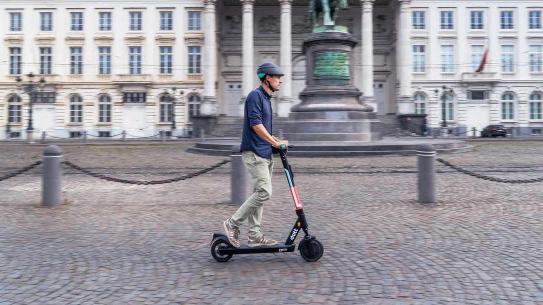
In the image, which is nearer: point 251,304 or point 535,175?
point 251,304

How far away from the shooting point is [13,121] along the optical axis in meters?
49.6

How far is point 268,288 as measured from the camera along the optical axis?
3.77 meters

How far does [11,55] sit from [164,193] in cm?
5001

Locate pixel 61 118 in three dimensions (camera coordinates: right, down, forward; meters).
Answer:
(-22.82, -3.73, 49.47)

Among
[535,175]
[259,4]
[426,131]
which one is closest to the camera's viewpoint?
[535,175]

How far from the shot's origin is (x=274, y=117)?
148 feet

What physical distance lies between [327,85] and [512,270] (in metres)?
15.1

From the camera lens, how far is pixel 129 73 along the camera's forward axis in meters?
50.0

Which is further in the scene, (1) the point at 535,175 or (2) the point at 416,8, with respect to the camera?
(2) the point at 416,8

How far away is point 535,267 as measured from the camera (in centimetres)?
428

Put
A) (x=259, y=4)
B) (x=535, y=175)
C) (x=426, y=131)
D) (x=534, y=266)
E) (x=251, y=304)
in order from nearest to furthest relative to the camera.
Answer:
(x=251, y=304) < (x=534, y=266) < (x=535, y=175) < (x=426, y=131) < (x=259, y=4)

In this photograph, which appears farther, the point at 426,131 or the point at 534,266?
the point at 426,131

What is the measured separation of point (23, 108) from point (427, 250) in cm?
5341

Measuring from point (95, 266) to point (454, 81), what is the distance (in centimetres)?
5079

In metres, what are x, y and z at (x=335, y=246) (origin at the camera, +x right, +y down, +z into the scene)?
(0.70, 1.04, 5.01)

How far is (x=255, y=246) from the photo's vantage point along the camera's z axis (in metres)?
4.52

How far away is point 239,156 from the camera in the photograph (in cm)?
763

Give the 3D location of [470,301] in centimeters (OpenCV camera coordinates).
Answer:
(152, 114, 348)

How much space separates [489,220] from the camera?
6277mm

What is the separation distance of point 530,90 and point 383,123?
19445 mm

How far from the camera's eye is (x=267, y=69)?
14.4 ft

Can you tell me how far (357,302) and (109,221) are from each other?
13.9 ft
